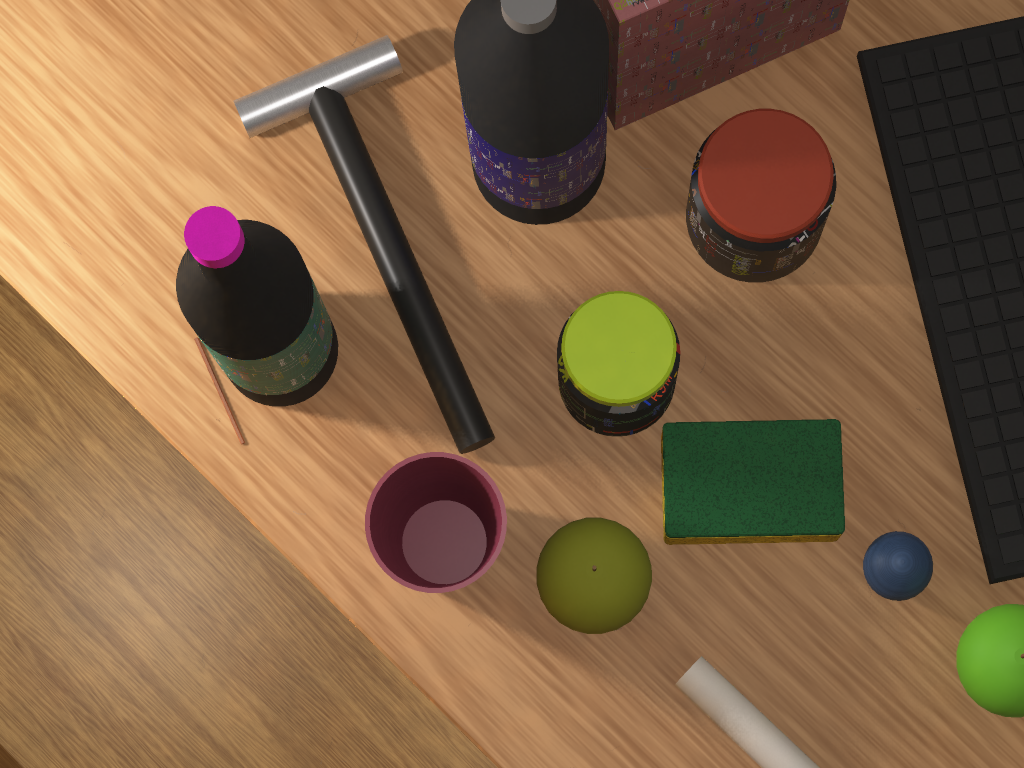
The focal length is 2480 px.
The camera is separated from the bottle seen at x=534, y=103 by 4.5 ft.
The sponge seen at x=752, y=482 sits 5.1 ft from the camera.
The jar seen at x=617, y=363 has a depth from the camera of 4.9 ft.
The estimated depth of the hammer seen at x=375, y=215 from the camera is 5.3 ft.
The actual distance between the hammer seen at x=375, y=215 and the bottle seen at x=534, y=103 is close to 0.8 ft.
